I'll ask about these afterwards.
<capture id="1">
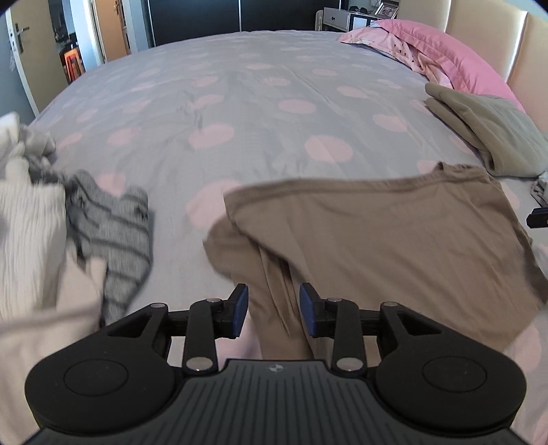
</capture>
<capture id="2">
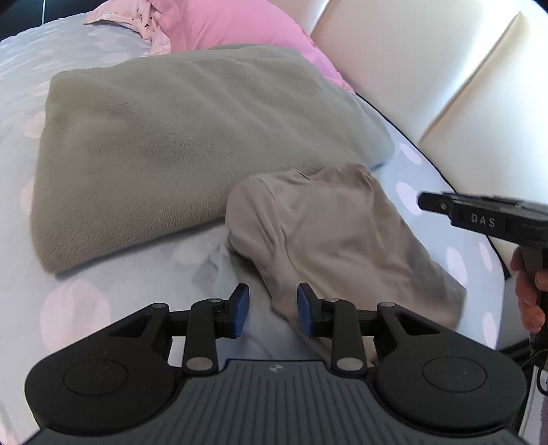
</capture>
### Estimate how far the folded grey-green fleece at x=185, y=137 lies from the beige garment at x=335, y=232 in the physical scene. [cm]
16.3

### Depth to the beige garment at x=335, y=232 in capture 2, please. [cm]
20.7

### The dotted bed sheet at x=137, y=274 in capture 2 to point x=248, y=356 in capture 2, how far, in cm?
11.1

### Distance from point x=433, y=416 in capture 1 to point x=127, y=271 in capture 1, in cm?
23.9

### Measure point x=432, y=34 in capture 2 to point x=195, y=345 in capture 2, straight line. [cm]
75.3

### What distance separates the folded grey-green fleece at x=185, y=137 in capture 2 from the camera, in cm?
22.1

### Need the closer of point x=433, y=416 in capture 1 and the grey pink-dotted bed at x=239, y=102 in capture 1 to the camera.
point x=433, y=416 in capture 1

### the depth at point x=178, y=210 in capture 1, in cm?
27.4

